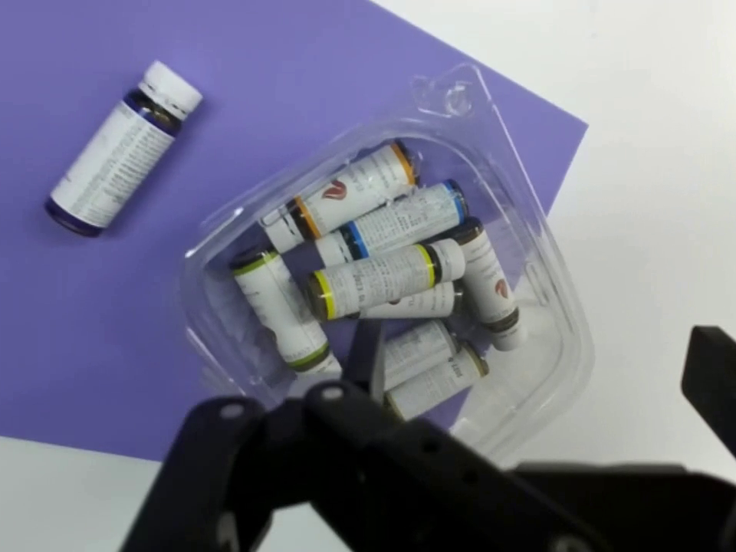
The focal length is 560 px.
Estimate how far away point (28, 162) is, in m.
0.242
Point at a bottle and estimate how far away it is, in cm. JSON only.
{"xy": [132, 140], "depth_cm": 22.9}
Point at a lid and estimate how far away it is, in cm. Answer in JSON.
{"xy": [162, 85], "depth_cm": 23.1}
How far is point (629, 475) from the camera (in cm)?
9.6
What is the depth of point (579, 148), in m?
0.325
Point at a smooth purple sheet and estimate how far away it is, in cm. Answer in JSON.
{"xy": [70, 361], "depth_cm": 27.3}
